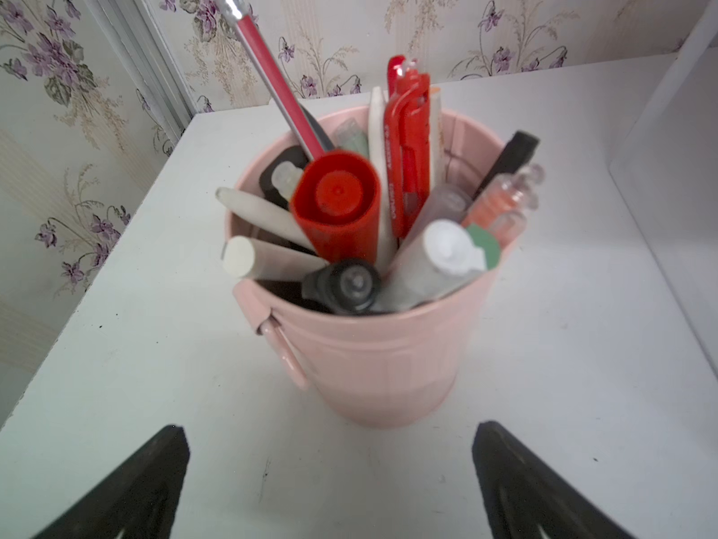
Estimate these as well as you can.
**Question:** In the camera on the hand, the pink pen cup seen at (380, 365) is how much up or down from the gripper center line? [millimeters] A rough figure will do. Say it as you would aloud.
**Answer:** Twenty-two millimetres up

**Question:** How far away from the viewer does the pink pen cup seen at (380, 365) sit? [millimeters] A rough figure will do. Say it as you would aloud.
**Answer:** Ninety-one millimetres

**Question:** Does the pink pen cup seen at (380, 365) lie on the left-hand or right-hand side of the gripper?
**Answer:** Right

